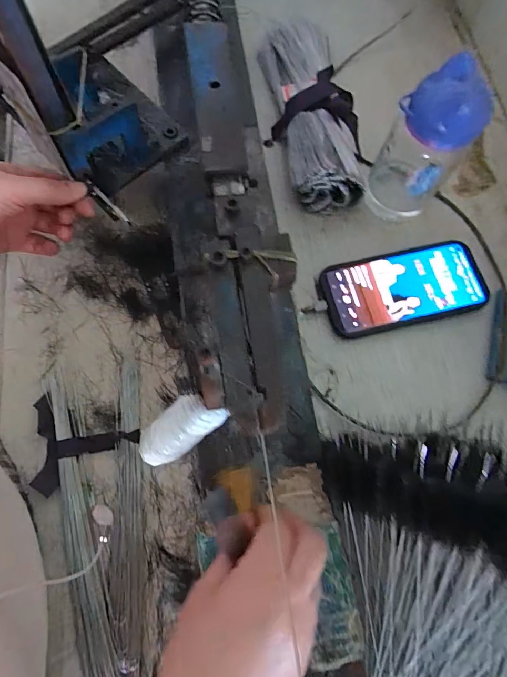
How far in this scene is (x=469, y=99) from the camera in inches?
10.84

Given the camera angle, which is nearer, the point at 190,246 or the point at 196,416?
the point at 196,416

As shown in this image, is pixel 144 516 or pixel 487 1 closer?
pixel 144 516

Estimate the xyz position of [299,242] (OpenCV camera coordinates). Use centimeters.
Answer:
(5.1, -10.5, 39.9)

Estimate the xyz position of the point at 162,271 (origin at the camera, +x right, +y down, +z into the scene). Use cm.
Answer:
(-9.4, -6.9, 37.8)

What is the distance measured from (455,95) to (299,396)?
0.26 metres

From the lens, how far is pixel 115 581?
0.30 meters

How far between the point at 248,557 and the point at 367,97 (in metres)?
0.55

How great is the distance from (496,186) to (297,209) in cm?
23.9

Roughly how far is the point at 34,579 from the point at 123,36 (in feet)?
1.64

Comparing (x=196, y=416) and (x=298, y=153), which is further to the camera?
(x=298, y=153)

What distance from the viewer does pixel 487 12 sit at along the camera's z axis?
0.44 m

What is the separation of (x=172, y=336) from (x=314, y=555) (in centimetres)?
22.6

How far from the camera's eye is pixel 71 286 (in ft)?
1.23

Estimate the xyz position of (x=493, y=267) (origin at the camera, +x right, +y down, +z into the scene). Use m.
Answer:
(0.254, -0.075, 0.385)

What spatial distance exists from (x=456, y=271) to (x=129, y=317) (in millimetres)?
340

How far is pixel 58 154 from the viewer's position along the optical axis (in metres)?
0.29

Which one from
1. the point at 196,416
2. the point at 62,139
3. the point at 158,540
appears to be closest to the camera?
the point at 196,416

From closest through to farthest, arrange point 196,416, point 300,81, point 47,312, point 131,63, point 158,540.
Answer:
point 196,416 → point 158,540 → point 47,312 → point 300,81 → point 131,63

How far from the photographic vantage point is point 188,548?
1.017 feet

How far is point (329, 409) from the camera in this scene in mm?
342

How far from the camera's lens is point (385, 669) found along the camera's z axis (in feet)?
0.88

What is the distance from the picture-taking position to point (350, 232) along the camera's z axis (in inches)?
15.83
